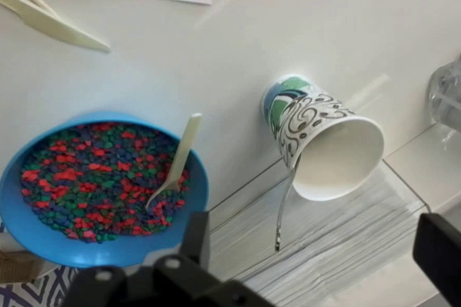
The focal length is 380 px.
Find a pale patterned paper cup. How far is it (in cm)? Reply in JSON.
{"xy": [309, 122], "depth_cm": 31.1}
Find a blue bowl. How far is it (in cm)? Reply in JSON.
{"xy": [95, 255], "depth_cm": 38.8}
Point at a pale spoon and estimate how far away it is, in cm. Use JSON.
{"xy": [184, 149], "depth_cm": 31.6}
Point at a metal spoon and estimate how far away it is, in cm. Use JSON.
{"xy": [279, 229], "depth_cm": 42.9}
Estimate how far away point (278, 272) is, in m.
0.391
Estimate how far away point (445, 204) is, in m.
0.441
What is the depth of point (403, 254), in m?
0.328
